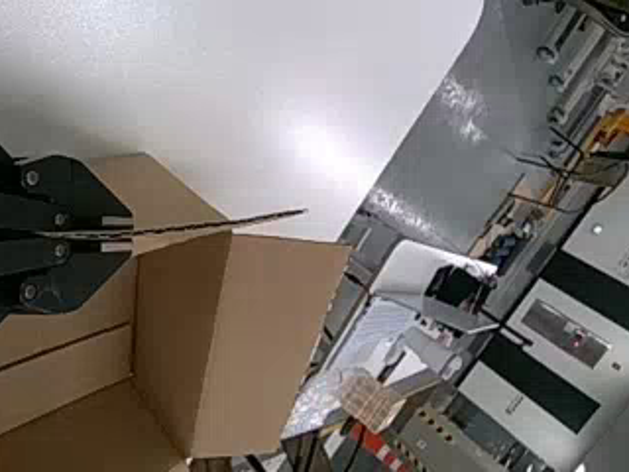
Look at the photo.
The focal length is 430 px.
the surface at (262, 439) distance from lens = 34 centimetres
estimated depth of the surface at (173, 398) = 33 centimetres
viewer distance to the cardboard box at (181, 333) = 30 centimetres
